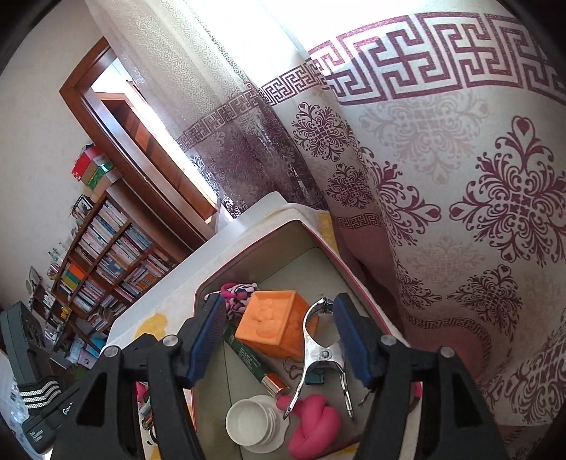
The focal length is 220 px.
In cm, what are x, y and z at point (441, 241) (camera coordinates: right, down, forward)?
(14.9, 0.0, 15.9)

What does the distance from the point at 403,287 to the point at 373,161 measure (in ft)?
0.682

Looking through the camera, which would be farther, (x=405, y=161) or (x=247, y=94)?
(x=247, y=94)

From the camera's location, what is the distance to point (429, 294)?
0.231 metres

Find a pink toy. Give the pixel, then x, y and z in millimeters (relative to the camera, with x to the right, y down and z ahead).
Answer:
[315,425], at (25, 124, 107)

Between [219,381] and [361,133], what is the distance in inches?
11.02

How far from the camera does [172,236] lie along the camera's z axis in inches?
58.72

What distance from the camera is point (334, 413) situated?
0.115 meters

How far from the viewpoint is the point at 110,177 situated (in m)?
1.058

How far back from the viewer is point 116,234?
1251mm

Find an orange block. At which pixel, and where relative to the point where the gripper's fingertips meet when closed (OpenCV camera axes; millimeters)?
[272, 322], offset (-6, 34, 52)

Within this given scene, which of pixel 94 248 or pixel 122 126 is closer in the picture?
pixel 94 248

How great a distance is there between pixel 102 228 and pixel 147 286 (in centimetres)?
61.1

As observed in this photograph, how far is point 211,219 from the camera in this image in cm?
259.2

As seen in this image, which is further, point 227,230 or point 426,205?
point 227,230

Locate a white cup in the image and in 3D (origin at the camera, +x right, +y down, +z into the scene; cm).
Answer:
[244,421], at (-3.3, 17.3, 15.4)

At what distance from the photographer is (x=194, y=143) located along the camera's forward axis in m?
0.485

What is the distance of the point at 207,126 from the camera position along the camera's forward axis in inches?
16.65

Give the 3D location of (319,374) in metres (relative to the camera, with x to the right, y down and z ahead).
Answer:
(0.036, 0.115, 0.160)

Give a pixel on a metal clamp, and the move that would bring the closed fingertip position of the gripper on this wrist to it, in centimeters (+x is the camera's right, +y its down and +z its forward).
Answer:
[322, 350], offset (3.5, 5.2, 3.0)

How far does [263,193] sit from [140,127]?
240.3cm
